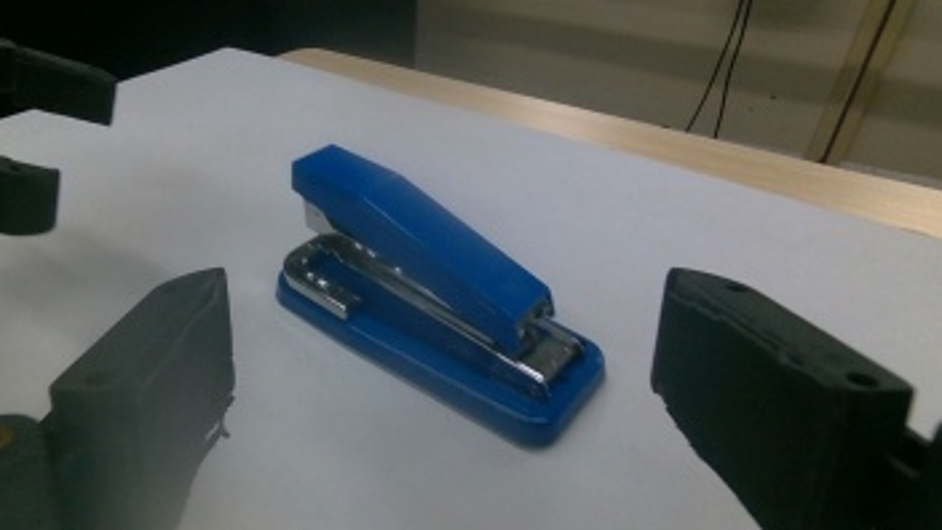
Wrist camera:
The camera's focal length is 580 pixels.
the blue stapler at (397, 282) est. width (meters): 0.058
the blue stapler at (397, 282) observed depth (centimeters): 21.7
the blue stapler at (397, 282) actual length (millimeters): 128
